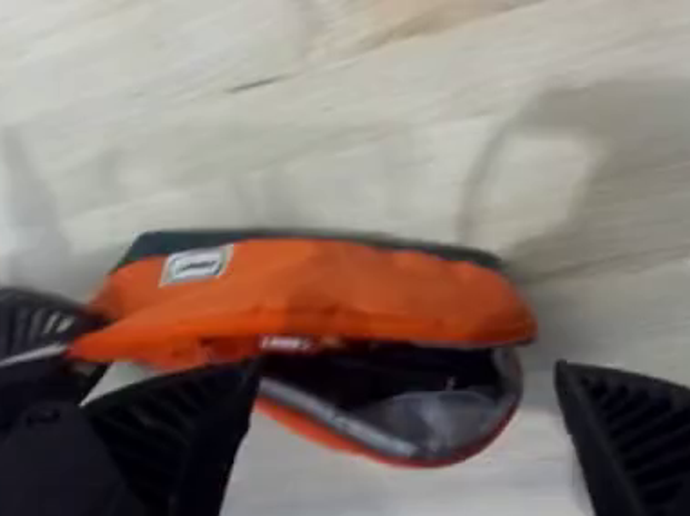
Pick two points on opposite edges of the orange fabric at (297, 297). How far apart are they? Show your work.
Physical span ≈ 19.8 cm
Endpoints: (103, 312), (509, 282)
Span in the image = √((509 - 103)² + (312 - 282)²) = 407 px
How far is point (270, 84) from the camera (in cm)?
35.7
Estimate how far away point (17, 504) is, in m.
0.120
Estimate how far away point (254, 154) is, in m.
0.365
